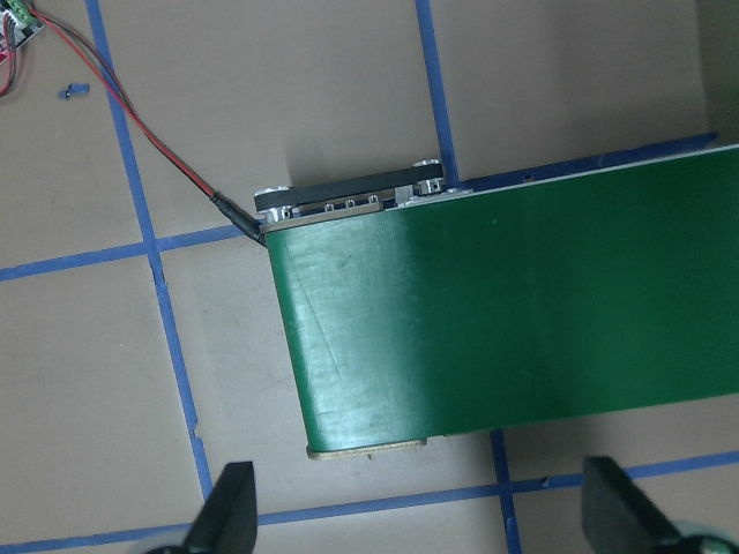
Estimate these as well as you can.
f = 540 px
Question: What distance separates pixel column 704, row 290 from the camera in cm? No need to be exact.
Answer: about 32 centimetres

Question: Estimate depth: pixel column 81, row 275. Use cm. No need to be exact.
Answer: about 43 centimetres

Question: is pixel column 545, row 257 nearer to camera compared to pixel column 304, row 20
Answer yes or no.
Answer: yes

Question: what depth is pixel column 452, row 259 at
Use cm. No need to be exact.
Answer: about 33 centimetres

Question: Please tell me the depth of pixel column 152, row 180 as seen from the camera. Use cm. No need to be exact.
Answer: about 41 centimetres

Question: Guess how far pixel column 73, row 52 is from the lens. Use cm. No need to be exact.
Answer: about 41 centimetres

